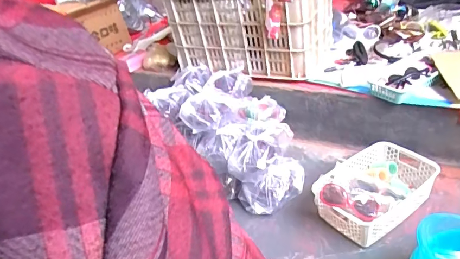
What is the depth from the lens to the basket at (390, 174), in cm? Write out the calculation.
Opposite edges: (331, 226), (422, 155)
Actual size across the view ~ 29.2 cm
Apparent size = sqrt((422 - 331)**2 + (226 - 155)**2) = 115 px
Focal length ~ 390 px
Distance from the camera = focal length * actual size / apparent size = 390 * 29.2 / 115 = 99.0 cm
